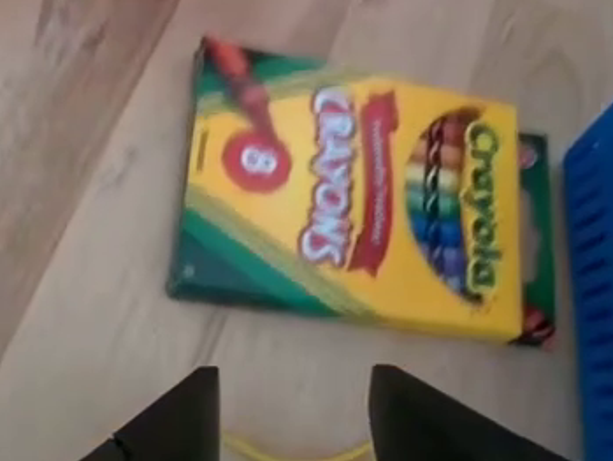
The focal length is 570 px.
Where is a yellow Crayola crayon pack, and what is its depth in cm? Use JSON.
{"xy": [350, 219], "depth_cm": 15.0}
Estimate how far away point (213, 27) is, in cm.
16.6
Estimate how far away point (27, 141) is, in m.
0.147
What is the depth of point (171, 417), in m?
0.080
